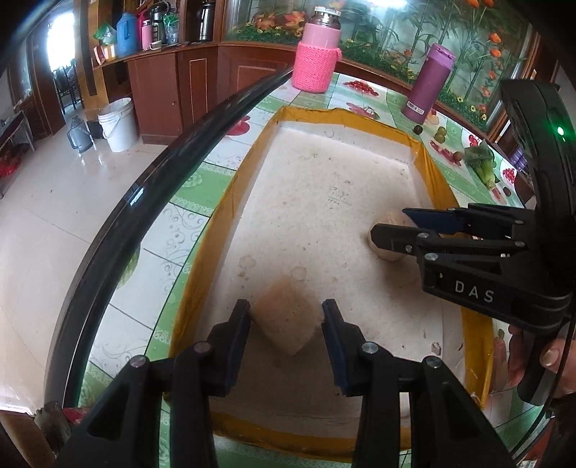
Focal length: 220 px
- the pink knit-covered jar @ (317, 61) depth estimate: 28.5 centimeters
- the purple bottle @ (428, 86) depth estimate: 30.7 centimeters
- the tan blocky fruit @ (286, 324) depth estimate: 10.5 centimeters
